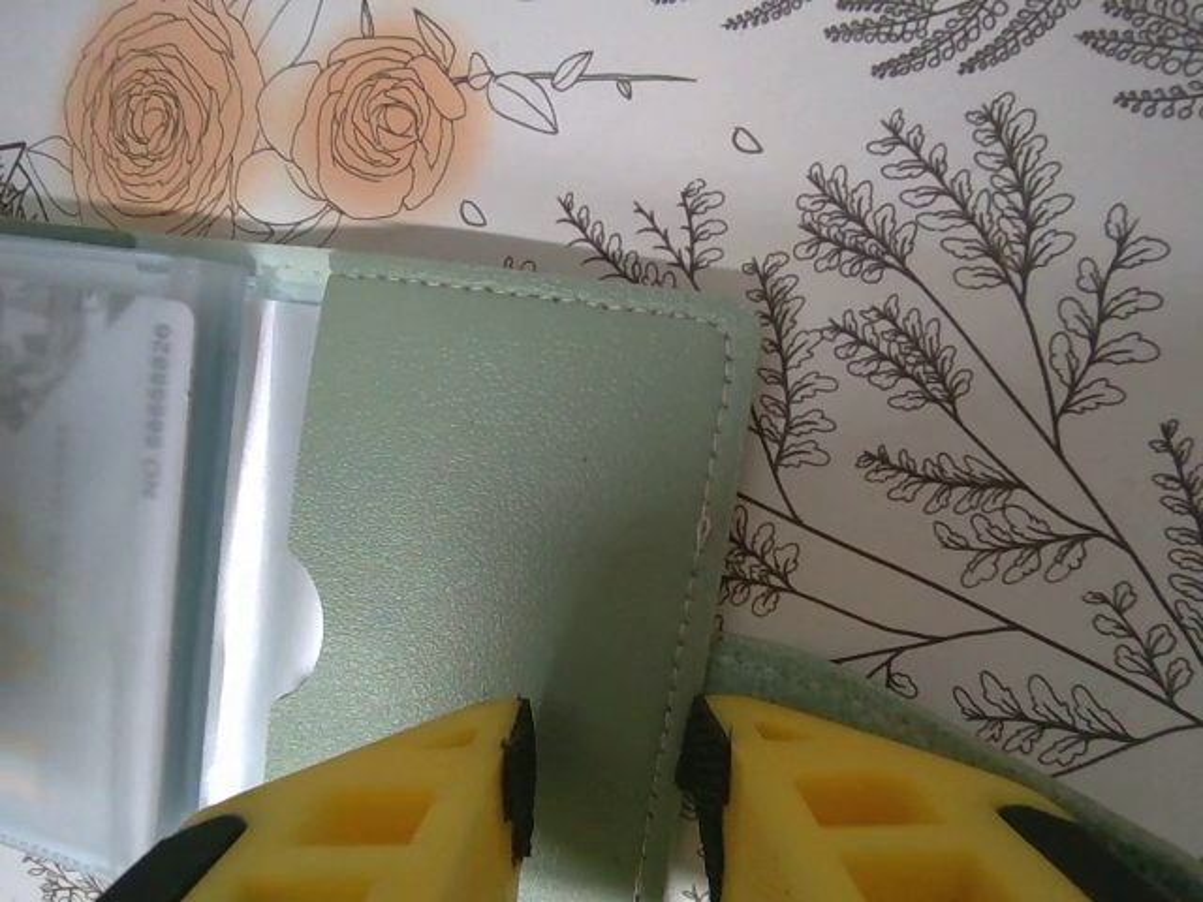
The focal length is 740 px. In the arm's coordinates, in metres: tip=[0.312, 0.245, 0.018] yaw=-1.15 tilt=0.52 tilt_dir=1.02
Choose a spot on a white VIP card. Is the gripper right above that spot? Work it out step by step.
White VIP card: pixel (94, 361)
Where the gripper would land: (621, 723)
Offset right in the picture ≈ -0.080 m
Offset up in the picture ≈ 0.050 m
Picture right, in the arm's axes = (cos(yaw), sin(yaw)) = (cos(-1.15), sin(-1.15)) = (0.408, -0.913)
Picture up, in the arm's axes = (-sin(yaw), cos(yaw)) = (0.913, 0.408)
Move = offset right × picture right + offset up × picture up = -0.080 × (0.408, -0.913) + 0.050 × (0.913, 0.408) = (0.013, 0.093) m
Goal = tip + move = (0.312, 0.245) + (0.013, 0.093) = (0.325, 0.338) m
Distance to move = √(0.013² + 0.093²) = 0.094 m
Lined up (within 0.02 m)? 0.094 ≥ 0.02, so no
